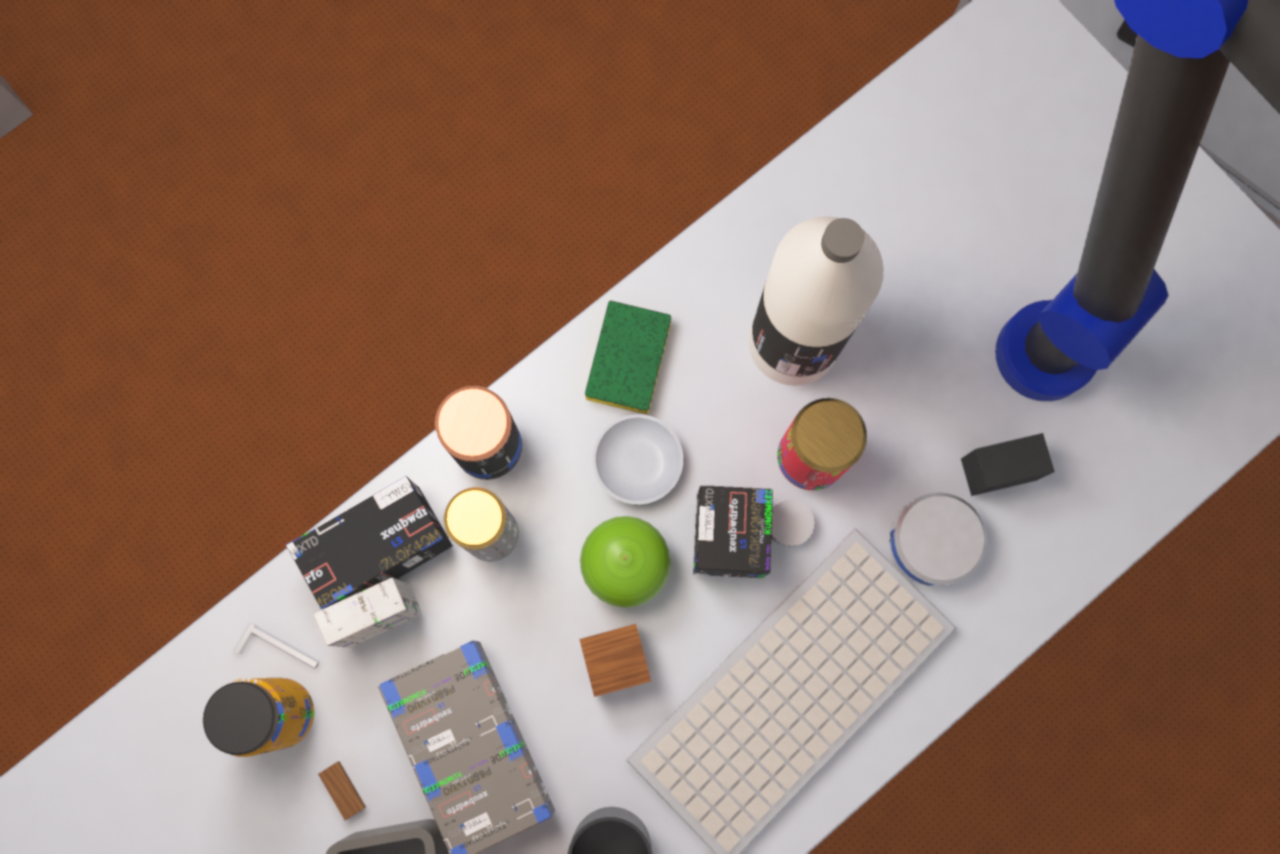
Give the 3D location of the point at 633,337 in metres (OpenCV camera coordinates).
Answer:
(-0.006, -0.085, 1.252)

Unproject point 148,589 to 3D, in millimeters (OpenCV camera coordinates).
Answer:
(-791, 262, 2122)

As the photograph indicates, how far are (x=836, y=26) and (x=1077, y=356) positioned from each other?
4.415 ft

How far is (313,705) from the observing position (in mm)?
1204

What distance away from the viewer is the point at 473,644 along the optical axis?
3.820 feet

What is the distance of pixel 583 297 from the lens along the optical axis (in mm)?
2215

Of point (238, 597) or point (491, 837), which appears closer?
point (491, 837)

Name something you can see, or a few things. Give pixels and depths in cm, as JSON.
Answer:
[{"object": "bottle", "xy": [814, 299], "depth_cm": 102.3}, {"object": "can", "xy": [938, 539], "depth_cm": 120.7}]

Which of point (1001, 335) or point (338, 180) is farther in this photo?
point (338, 180)

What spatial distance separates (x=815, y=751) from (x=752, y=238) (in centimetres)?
49.2

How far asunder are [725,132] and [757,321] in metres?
1.162

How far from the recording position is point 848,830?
6.753ft

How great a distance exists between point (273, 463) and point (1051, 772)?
4.404ft

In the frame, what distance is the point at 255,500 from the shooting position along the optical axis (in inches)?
84.61

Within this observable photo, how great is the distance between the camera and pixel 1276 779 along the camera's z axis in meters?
2.075

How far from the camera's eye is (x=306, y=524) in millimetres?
2142

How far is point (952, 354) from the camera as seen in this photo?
1275 mm

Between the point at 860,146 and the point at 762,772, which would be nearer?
the point at 762,772
